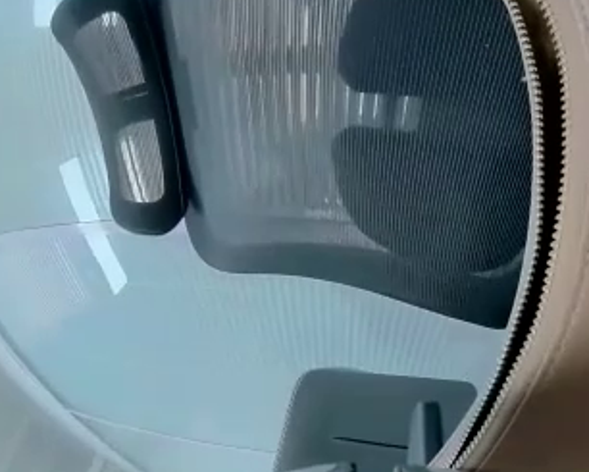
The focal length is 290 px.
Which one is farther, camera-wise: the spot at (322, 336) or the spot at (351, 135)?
spot at (322, 336)
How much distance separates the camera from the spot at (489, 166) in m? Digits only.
0.241
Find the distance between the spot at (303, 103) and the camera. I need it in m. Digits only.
0.306
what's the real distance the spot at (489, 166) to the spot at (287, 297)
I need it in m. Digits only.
0.505
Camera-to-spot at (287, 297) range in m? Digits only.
0.656
